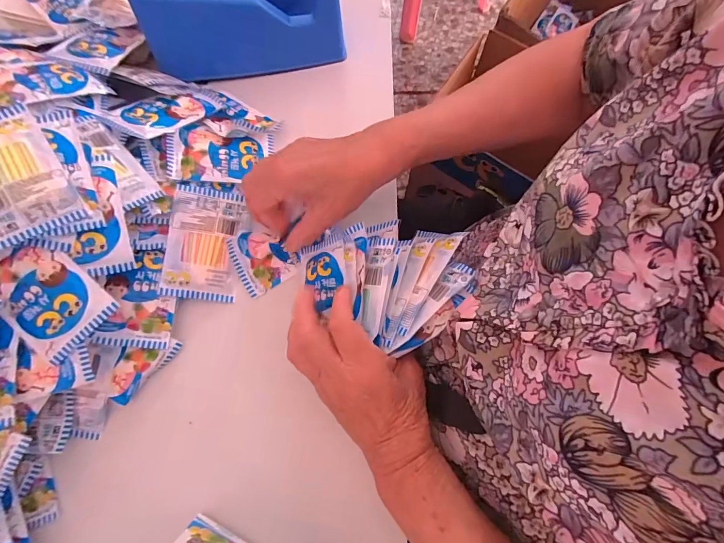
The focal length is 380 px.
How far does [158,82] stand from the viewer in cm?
37.3

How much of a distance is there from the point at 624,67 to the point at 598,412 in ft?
0.772

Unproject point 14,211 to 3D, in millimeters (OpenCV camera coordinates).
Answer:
(-254, -44, 276)

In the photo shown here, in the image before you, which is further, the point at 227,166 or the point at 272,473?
the point at 227,166

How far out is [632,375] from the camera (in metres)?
0.168

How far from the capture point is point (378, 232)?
1.132 feet

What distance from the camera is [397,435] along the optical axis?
0.273 m

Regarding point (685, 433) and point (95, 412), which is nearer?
point (685, 433)

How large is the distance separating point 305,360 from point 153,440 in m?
0.149

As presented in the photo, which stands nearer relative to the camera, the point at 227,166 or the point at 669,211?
the point at 669,211

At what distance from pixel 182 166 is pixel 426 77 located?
109.6 cm

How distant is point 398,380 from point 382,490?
0.080m

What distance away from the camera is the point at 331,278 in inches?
12.70

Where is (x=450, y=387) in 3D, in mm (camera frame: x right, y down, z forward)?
(69, 90, 292)

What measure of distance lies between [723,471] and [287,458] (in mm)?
288

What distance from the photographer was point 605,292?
193mm

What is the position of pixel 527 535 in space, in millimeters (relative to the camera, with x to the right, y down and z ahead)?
(115, 183, 262)

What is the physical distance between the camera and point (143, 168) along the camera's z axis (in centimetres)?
34.7

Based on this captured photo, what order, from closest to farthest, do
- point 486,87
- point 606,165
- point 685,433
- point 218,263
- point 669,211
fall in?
1. point 685,433
2. point 669,211
3. point 606,165
4. point 486,87
5. point 218,263

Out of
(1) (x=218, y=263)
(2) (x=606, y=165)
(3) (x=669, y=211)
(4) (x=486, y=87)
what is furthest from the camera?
(1) (x=218, y=263)

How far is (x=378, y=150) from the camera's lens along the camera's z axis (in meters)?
0.304

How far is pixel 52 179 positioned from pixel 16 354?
0.136 metres

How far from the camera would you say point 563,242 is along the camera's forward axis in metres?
0.222
